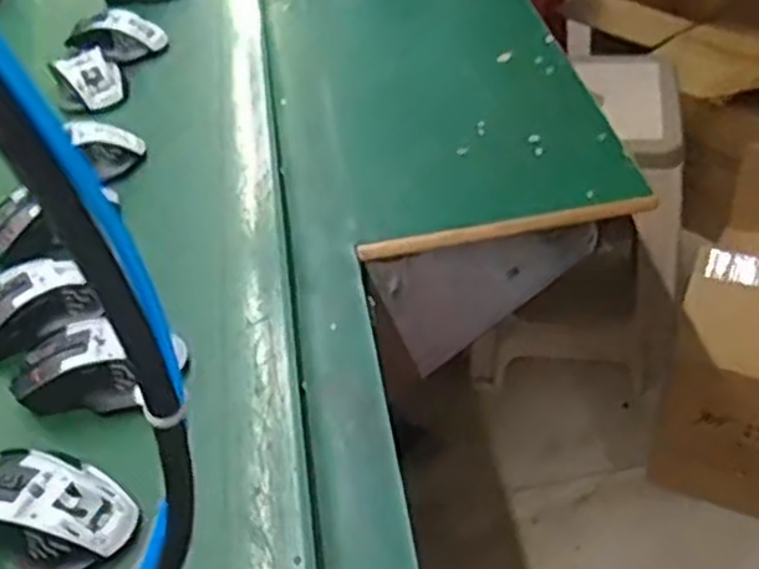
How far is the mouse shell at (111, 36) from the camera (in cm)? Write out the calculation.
Opposite edges: (79, 21), (166, 50)
True span: about 10.4 cm
Span in the image = sqrt((166 - 79)^2 + (50 - 21)^2) = 92 px
Focal length: about 840 px
Depth = focal length * true span / span in the image = 840 * 10.4 / 92 = 95.0 cm
